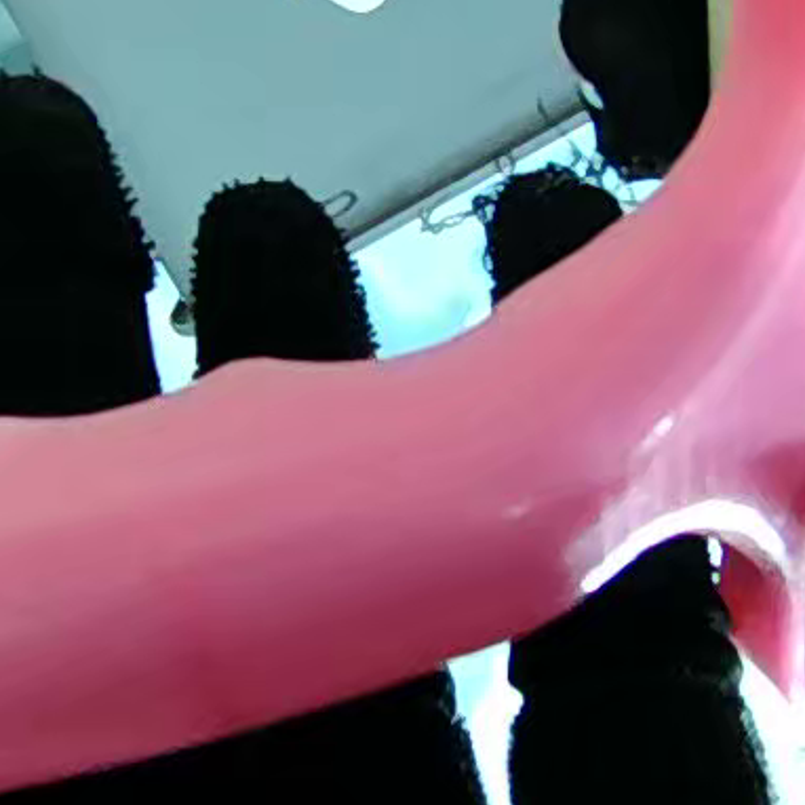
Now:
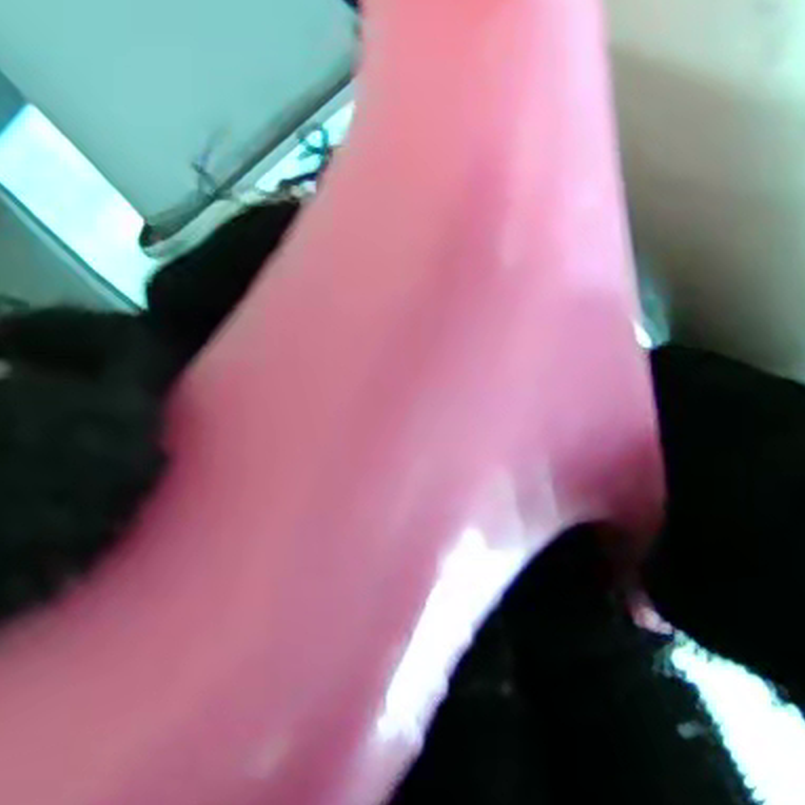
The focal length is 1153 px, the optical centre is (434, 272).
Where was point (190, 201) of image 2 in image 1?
hidden
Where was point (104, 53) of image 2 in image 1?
[186, 135]
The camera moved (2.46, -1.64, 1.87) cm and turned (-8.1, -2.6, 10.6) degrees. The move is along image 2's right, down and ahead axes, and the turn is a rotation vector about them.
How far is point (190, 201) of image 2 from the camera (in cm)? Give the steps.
Match in image 1: hidden, so can't triangulate
Estimated depth ≈ 36.6 cm
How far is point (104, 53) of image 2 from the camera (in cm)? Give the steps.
Match in image 1: (186, 135)
Lens distortion: small
Corrected for the turn = (186, 135) rotated by (8.1, 2.6, -10.6) degrees = (198, 13)
Parallax in x = 198 - 104 = 94 px
Pixels from centre = 198 - 434 = -236 px
Depth = (focal length · move right - pixels from centre · move ahead) / parallax = (1153 · 2.46 - (-236) · 1.87) / 94 = (2836.38 - (-441.32)) / 94 = 3277.7 / 94 = 34.9 cm
